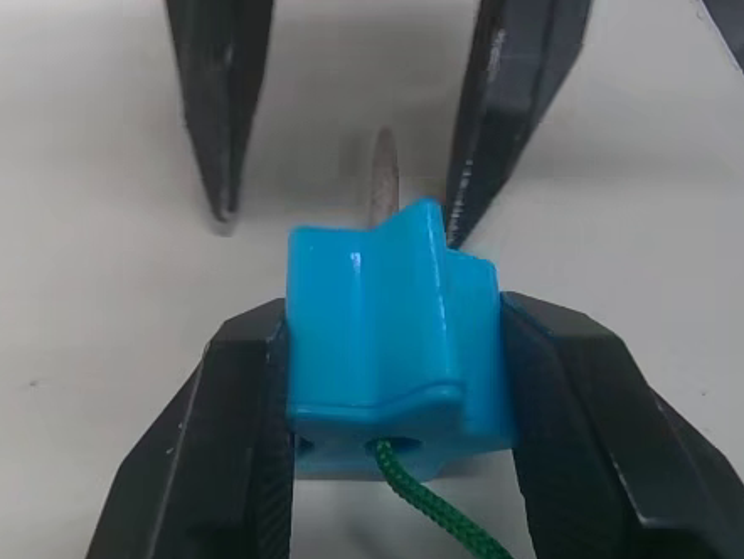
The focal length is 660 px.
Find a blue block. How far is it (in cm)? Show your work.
Location: (387, 337)
Edge pixels: (291, 354), (500, 330)
Apparent span = sqrt((500 - 291)^2 + (354 - 330)^2) = 210 px
Real span ≈ 2.9 cm
Distance = focal length * real span / apparent span = 660 * 2.9 / 210 = 9.1 cm
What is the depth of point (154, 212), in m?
0.121
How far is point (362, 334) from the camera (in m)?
0.088
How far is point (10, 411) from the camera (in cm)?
10.1
